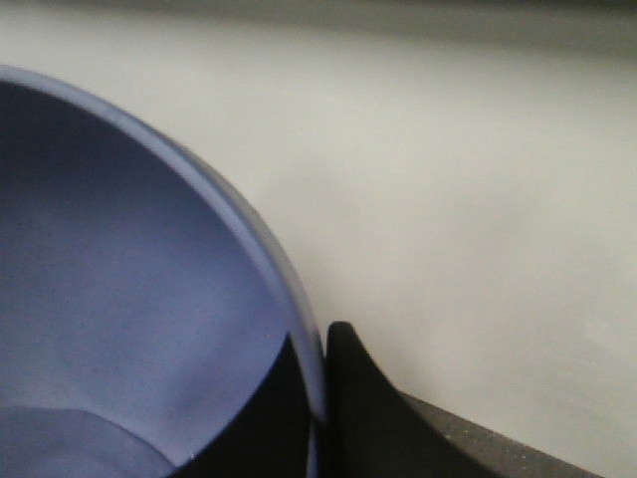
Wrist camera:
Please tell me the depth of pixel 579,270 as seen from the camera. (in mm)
306 mm or so.

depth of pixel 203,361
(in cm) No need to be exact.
The depth is 14 cm.

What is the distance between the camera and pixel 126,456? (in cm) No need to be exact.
Somewhere near 15 cm.

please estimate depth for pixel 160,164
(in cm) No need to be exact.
It's about 12 cm away.

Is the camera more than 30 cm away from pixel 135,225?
no

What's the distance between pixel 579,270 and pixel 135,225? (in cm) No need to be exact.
They're about 27 cm apart.

